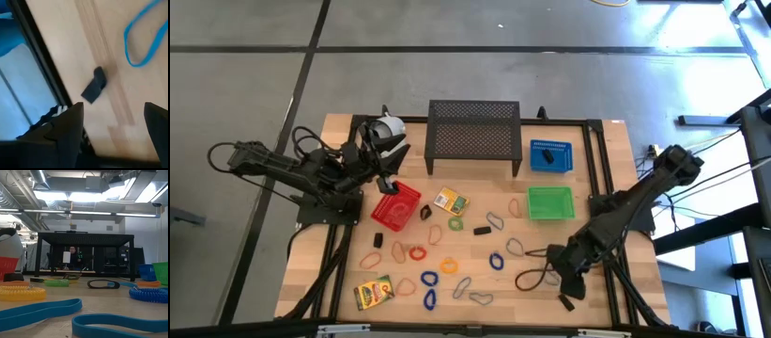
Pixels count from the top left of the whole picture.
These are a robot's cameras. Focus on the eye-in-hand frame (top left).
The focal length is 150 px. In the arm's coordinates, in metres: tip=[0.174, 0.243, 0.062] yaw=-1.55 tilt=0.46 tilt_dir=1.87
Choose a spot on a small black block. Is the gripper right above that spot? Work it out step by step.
Small black block: at (94, 86)
Going straight down, the gripper lands at: (140, 71)
Offset right in the picture ≈ -0.055 m
Offset up in the picture ≈ -0.027 m
Picture right, in the arm's axes = (cos(yaw), sin(yaw)) = (cos(-1.55), sin(-1.55)) = (0.021, -1.000)
Picture up, in the arm's axes = (-sin(yaw), cos(yaw)) = (1.000, 0.021)
Move = offset right * picture right + offset up * picture up = -0.055 * (0.021, -1.000) + (-0.027) * (1.000, 0.021) = (-0.028, 0.054) m
Goal = tip + move = (0.174, 0.243) + (-0.028, 0.054) = (0.146, 0.297) m
Length of the move = sqrt((-0.028)^2 + 0.054^2) = 0.061 m
Lined up (within 0.02 m)? 0.061 >= 0.02, so no
